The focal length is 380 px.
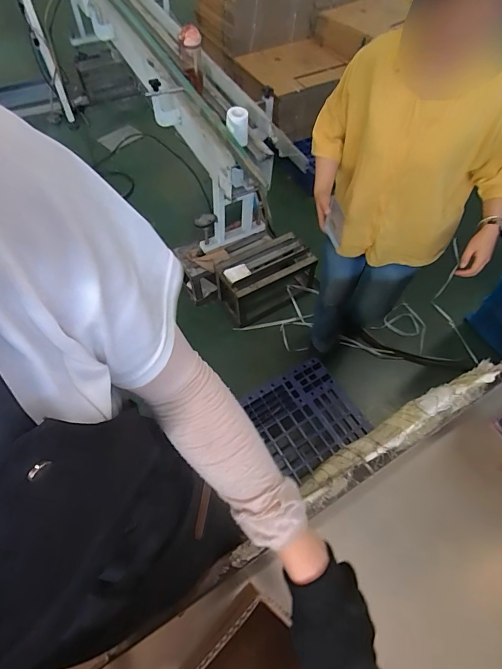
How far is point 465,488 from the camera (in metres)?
0.89

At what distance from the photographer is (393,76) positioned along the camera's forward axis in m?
0.85

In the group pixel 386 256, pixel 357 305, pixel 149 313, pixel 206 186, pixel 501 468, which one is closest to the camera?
pixel 149 313

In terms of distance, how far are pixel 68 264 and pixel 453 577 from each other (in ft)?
3.43

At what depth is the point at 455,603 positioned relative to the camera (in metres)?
0.84

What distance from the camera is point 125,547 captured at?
37.9 cm

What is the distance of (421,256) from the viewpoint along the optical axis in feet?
3.85

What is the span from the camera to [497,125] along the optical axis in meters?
0.88

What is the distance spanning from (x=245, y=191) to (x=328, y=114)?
631 mm

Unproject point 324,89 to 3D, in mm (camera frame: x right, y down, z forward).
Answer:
(471, -1577, 2436)

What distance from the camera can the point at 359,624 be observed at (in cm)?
32.6

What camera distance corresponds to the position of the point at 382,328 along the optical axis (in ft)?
6.61

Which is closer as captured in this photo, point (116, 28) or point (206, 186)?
point (116, 28)

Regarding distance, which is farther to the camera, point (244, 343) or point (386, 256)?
point (244, 343)

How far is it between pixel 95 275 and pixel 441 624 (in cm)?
103.9

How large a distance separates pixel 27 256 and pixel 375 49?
0.95 metres

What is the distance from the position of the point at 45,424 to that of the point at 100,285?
7.9 centimetres

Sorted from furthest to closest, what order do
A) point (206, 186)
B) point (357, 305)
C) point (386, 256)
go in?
1. point (206, 186)
2. point (357, 305)
3. point (386, 256)

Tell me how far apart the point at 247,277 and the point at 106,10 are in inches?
58.42

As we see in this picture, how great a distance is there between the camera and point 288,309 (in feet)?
6.72

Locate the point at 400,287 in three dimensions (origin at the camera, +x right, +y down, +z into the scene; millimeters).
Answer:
(526, -167, 1335)

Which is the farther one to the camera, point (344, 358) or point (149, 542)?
point (344, 358)

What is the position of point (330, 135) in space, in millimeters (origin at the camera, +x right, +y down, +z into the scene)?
(226, -567, 1079)
